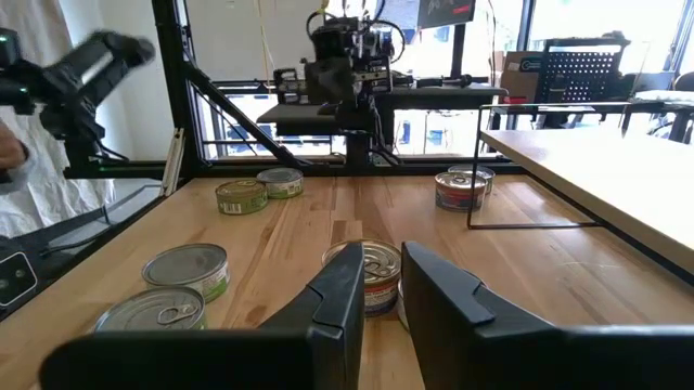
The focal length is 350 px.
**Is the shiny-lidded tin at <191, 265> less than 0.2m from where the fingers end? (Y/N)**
N

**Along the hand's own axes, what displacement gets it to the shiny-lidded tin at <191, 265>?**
left: 0.189m, down: 0.150m, forward: 0.234m

